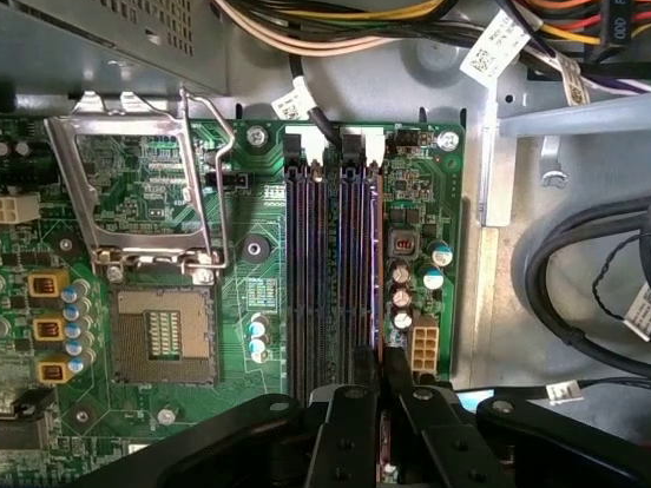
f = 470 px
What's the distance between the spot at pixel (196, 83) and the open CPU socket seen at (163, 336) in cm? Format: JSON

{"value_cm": 10.4}

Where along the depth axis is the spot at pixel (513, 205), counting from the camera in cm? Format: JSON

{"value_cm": 19.2}

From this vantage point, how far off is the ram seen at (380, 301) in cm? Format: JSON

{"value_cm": 17.4}

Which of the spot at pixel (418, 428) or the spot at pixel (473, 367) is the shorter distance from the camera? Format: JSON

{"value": "spot at pixel (418, 428)"}

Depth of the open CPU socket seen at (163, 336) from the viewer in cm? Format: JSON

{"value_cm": 19.5}

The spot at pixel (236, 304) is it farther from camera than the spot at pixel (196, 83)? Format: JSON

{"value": true}

